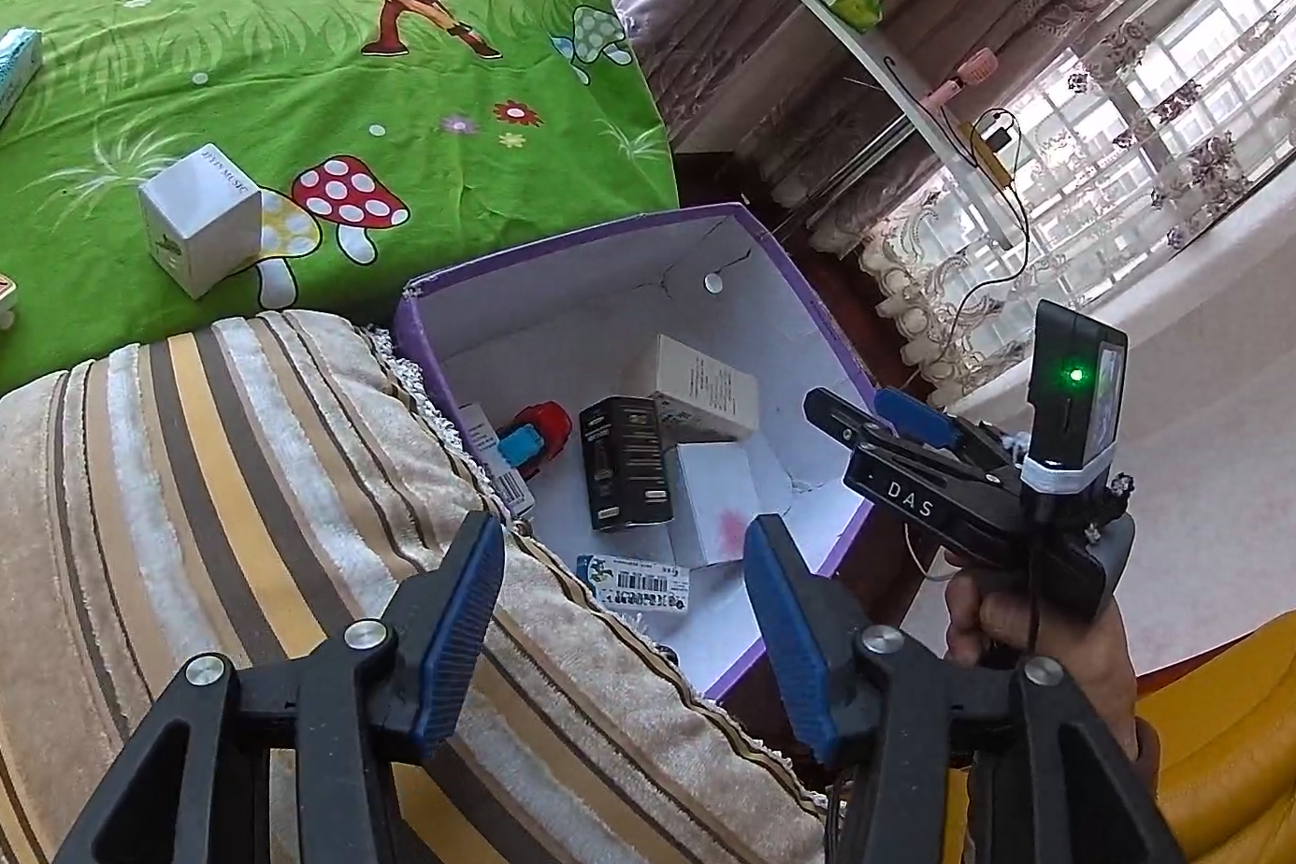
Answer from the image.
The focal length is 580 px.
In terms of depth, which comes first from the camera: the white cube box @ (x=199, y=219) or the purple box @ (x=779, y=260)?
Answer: The white cube box is closest.
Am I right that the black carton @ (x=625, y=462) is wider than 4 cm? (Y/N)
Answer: Y
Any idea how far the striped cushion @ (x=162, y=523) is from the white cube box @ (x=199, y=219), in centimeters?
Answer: Roughly 12.9 cm in a straight line.
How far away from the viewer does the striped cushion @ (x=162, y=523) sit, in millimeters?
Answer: Depth: 98 mm.
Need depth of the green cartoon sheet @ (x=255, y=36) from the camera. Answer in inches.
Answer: Roughly 10.6 in from the viewpoint.
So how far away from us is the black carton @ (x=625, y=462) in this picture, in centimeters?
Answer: Depth: 36.1 cm.
